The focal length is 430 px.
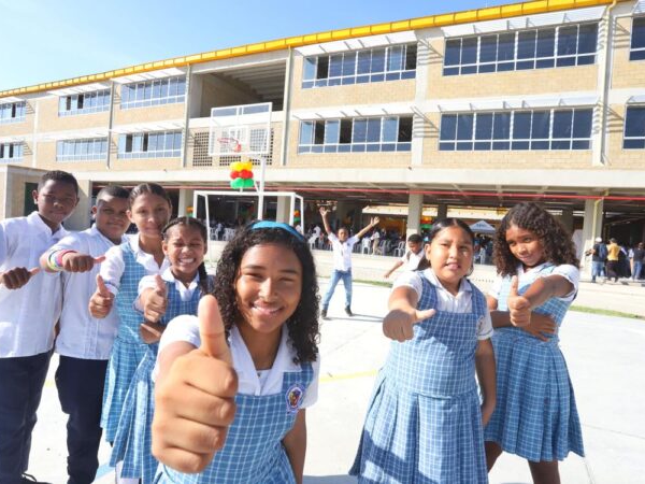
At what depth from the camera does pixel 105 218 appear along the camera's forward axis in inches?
98.6

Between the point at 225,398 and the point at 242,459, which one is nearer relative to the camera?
the point at 225,398

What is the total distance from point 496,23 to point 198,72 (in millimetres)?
15399

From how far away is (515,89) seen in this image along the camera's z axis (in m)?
16.8

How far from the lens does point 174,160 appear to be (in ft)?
79.8

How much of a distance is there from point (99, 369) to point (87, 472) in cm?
54

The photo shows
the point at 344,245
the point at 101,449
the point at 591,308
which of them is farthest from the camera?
the point at 591,308

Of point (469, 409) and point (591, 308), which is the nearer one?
point (469, 409)

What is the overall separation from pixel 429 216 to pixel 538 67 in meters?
12.6

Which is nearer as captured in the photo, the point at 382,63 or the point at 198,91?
the point at 382,63

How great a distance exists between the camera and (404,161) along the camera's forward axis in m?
18.7

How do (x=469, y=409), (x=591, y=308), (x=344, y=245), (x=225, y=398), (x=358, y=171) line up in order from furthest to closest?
1. (x=358, y=171)
2. (x=591, y=308)
3. (x=344, y=245)
4. (x=469, y=409)
5. (x=225, y=398)

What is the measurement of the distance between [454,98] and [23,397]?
1847cm

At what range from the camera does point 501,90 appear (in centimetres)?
1699

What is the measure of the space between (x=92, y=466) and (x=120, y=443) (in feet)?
1.38

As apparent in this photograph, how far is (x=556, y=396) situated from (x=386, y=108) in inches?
716

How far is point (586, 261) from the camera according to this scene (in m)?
16.0

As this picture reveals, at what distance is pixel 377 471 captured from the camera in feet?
6.48

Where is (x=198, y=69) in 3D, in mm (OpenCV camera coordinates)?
(-6889, -9580, 23917)

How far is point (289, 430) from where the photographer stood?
1.58m

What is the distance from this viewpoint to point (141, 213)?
7.60 feet

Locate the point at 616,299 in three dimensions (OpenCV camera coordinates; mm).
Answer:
(8397, 1639, 12370)

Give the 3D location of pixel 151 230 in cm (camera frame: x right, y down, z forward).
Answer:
(-92, -6, 232)
